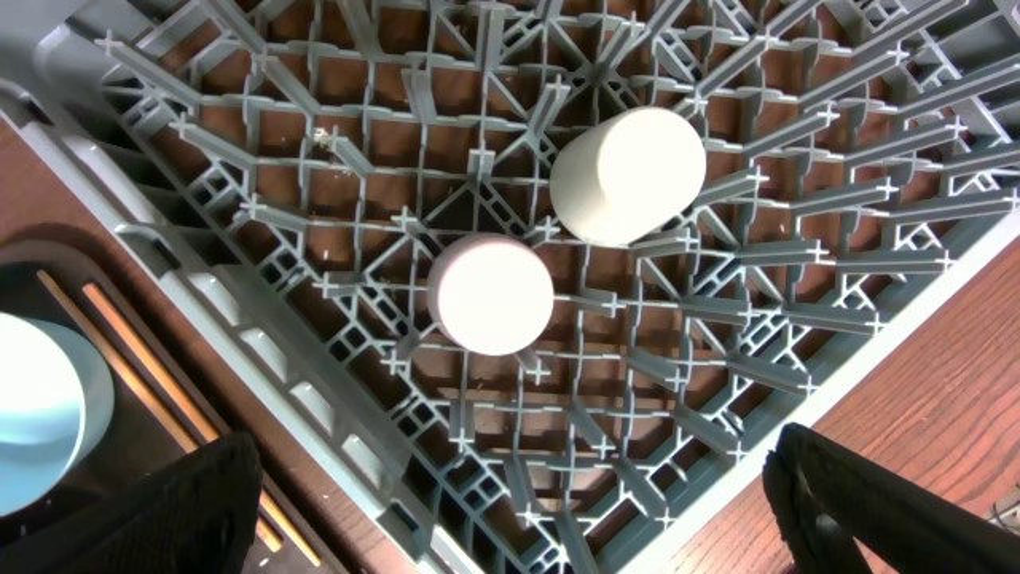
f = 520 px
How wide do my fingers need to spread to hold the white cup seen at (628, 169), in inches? Approx. 2.3 in
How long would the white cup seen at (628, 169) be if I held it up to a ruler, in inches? Approx. 3.5 in
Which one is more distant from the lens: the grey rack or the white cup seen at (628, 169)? The grey rack
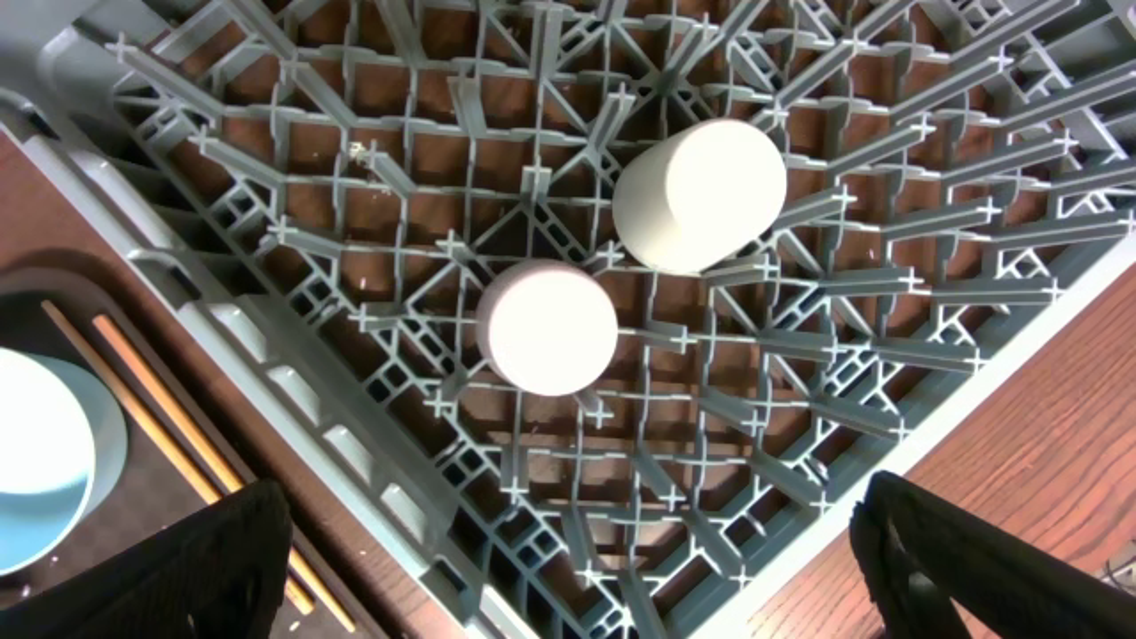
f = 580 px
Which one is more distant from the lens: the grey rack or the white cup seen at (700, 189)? The grey rack
